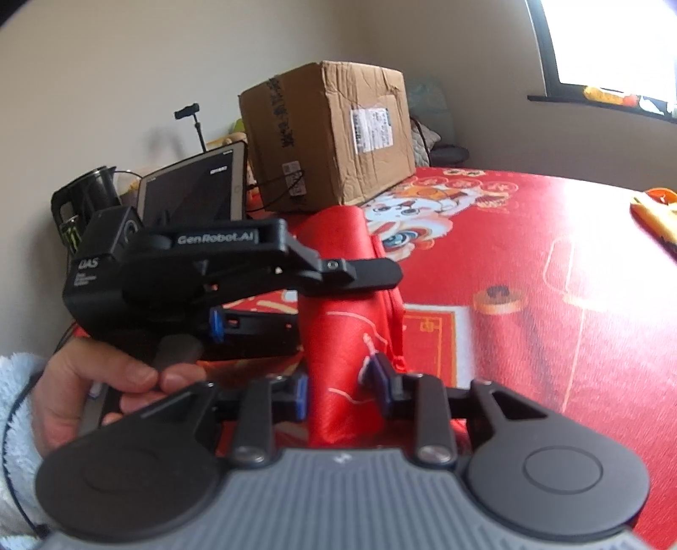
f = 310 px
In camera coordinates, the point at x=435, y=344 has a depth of 8 inches.
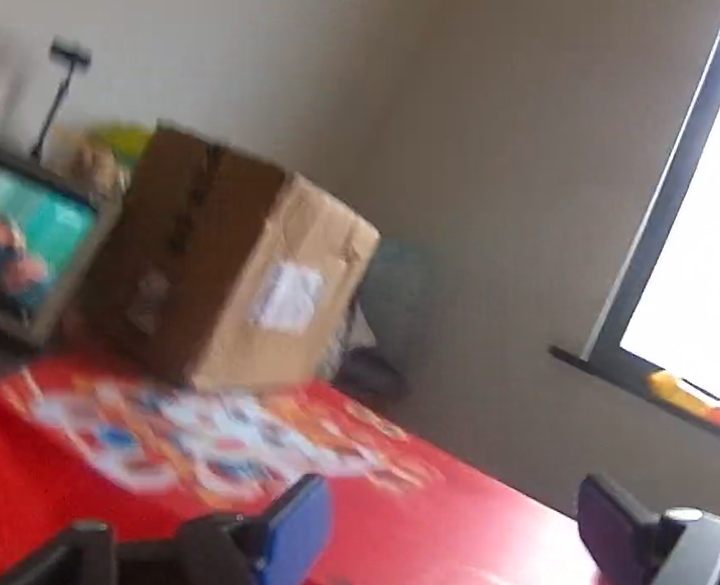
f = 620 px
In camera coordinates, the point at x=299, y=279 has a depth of 28 inches.
